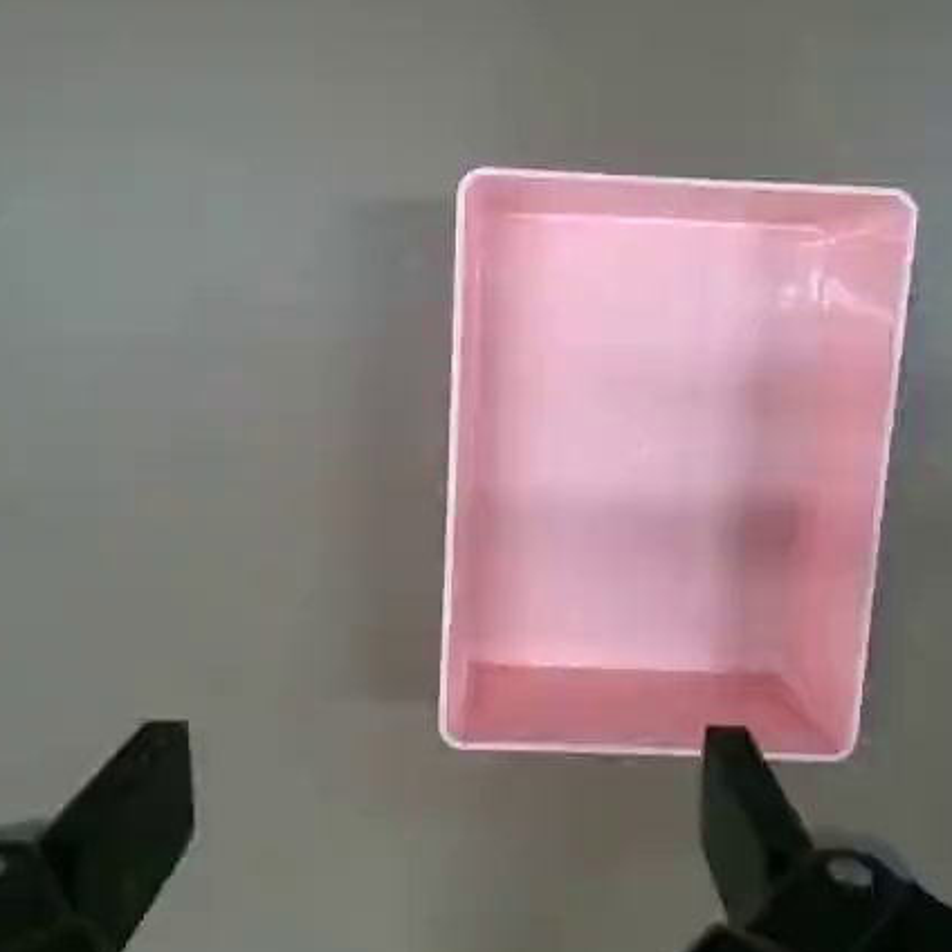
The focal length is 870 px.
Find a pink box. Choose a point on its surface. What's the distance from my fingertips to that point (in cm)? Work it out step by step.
Where the fingertips would meet: at (451, 739), depth: about 15.6 cm
Pink box: at (674, 459), depth: about 57.2 cm
Forward = object depth - fingertip depth = 57.2 - 15.6 = 41.6 cm
Right of the fingertips: about 12.4 cm
Down from the fingertips: about -4.9 cm
Total distance = sqrt(forward^2 + right^2 + down^2) = sqrt(41.6^2 + 12.4^2 + (-4.9)^2) = 43.7 cm
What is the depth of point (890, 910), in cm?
9.0
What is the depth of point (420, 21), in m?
0.53
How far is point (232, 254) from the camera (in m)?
0.55
